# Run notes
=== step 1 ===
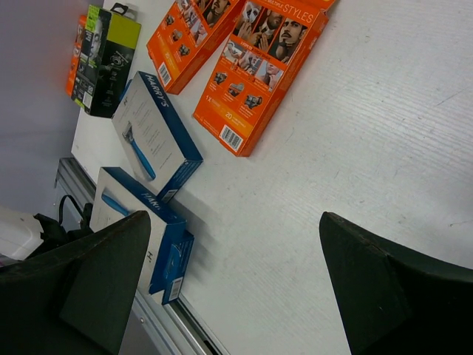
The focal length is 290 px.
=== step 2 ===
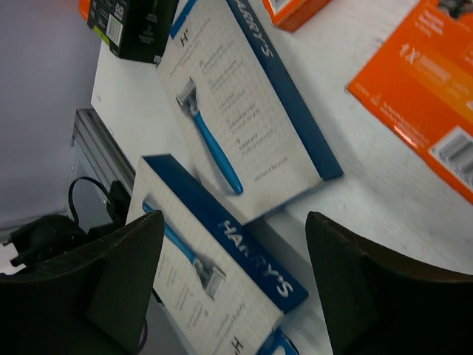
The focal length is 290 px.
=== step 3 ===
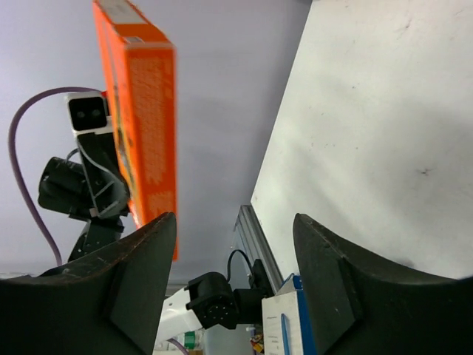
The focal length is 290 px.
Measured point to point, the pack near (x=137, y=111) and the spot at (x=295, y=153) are 424 mm apart.
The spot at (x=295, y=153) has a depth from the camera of 538 mm.
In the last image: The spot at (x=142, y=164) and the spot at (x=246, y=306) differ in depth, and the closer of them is the spot at (x=142, y=164).
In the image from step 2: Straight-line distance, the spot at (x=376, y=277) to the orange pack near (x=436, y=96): 120 mm.
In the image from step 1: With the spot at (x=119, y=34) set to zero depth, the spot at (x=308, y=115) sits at -186 mm.
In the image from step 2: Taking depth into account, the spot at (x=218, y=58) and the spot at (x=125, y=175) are 297 mm apart.
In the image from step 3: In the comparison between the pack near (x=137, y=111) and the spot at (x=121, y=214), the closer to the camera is the pack near (x=137, y=111).
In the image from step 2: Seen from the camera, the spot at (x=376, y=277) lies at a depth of 73 mm.
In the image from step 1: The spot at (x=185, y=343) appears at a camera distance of 441 mm.
